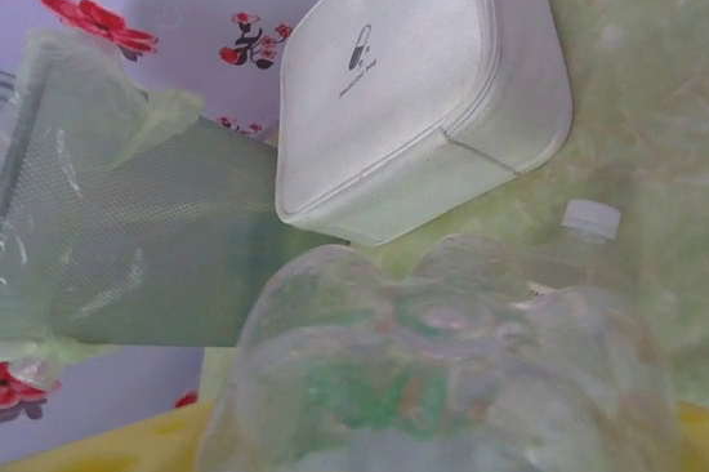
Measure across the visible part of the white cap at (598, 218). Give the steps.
Real span ≈ 2.9 cm
Edge pixels: (566, 210), (617, 224)
Span in pixels = √((617 - 566)² + (224 - 210)²) = 53 px
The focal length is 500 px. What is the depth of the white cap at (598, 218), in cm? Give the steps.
Distance = focal length · real span / span in pixels = 500 · 2.9 / 53 = 27.4 cm
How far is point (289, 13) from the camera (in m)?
0.55
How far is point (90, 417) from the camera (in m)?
0.68
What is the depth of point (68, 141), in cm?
34.0
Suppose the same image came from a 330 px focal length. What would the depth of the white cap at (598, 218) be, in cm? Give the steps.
Distance = focal length · real span / span in pixels = 330 · 2.9 / 53 = 18.1 cm
